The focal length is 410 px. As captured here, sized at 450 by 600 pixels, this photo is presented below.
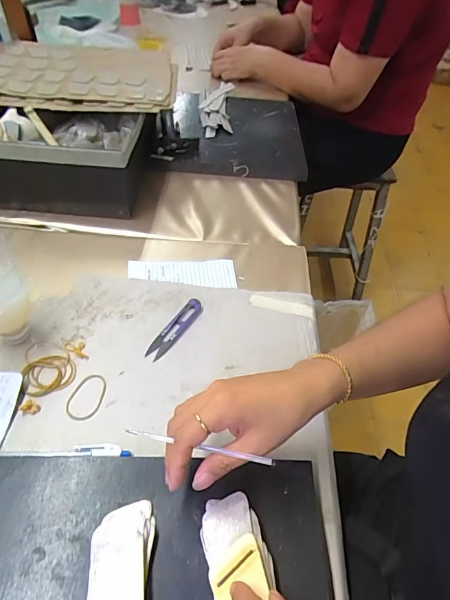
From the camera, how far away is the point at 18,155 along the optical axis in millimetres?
585

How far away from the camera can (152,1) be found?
1314 mm

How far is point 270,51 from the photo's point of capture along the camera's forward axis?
3.403ft

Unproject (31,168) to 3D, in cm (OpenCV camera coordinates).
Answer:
(-28.2, -19.2, 60.0)

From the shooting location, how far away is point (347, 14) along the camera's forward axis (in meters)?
0.917

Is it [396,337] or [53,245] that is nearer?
[396,337]

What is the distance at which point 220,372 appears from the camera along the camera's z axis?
0.478 meters

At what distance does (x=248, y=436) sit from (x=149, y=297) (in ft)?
0.945

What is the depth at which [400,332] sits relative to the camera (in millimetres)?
381

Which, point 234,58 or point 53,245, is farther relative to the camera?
point 234,58

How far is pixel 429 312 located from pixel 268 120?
63.3 centimetres

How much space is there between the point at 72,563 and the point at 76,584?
0.015 meters

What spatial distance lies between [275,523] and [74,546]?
169 millimetres

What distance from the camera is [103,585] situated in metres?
0.296

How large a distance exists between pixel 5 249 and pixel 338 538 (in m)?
0.545

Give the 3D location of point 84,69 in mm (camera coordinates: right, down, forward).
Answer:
(-242, -396, 719)

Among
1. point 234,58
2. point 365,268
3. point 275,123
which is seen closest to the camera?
point 275,123

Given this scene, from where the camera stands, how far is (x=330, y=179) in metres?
1.110

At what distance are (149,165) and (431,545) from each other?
26.91 inches

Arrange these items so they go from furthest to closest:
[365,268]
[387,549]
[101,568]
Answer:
[365,268]
[387,549]
[101,568]

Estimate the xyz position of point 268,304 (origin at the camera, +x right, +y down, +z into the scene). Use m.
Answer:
(0.059, 0.007, 0.545)

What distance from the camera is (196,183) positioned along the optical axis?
74.5 centimetres

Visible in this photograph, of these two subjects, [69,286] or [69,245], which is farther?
[69,245]
